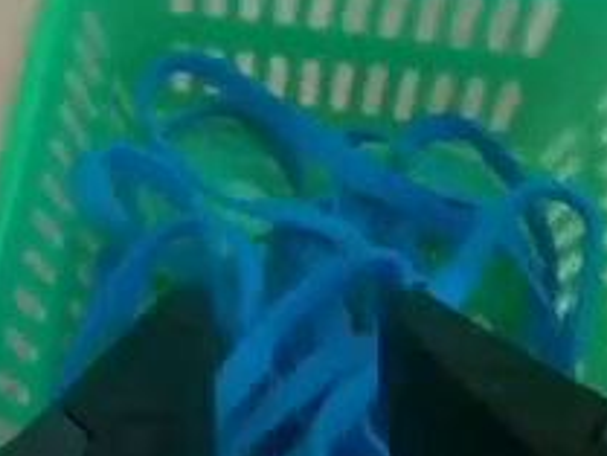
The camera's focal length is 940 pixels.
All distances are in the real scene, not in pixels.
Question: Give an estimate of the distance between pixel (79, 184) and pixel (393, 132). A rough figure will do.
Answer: roughly 7 centimeters

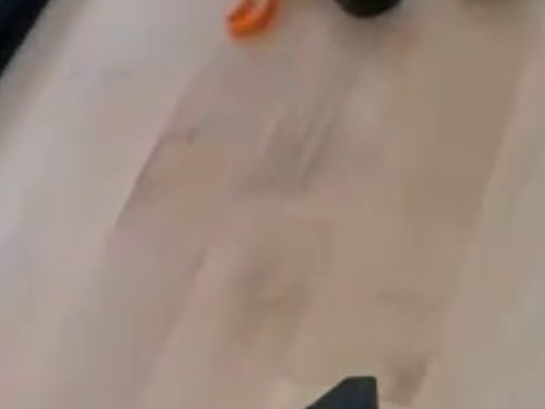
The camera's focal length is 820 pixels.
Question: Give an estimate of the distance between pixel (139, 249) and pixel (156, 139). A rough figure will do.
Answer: roughly 5 centimeters

